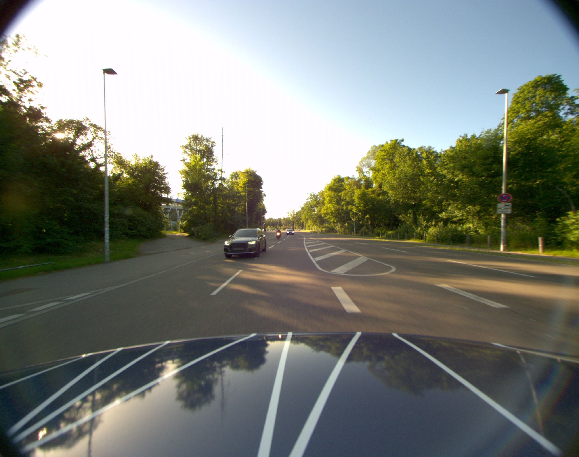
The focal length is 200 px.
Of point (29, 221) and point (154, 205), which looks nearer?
point (29, 221)

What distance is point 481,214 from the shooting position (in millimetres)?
20894

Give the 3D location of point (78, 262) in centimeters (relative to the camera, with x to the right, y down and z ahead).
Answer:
(-1177, 178, 1127)

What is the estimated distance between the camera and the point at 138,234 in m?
21.6

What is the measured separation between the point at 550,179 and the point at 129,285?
2917cm

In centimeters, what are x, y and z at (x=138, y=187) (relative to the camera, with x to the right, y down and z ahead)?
(-1901, -533, 2535)

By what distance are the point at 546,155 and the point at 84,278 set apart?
27.9 metres

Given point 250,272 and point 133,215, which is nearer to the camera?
point 250,272

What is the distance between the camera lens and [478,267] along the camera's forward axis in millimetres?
7674

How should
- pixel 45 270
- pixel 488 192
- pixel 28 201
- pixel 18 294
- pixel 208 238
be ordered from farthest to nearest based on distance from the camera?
pixel 208 238
pixel 488 192
pixel 28 201
pixel 45 270
pixel 18 294

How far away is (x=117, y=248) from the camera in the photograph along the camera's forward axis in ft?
50.7

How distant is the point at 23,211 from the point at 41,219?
383 cm

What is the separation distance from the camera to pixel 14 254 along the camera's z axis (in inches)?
446

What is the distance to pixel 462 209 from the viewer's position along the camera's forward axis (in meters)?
21.4

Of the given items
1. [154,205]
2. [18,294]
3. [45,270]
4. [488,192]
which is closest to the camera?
[18,294]

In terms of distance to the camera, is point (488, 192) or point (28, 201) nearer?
point (28, 201)

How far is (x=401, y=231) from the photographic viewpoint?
27.8m

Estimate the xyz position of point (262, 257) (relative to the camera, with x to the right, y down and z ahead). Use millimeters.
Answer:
(-1674, 1580, 12151)

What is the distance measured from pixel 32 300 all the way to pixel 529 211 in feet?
108

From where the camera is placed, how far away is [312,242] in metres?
22.4

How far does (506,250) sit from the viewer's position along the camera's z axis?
13241mm

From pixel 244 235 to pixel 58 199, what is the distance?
35.5 feet

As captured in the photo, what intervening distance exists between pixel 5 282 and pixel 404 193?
29.0 m
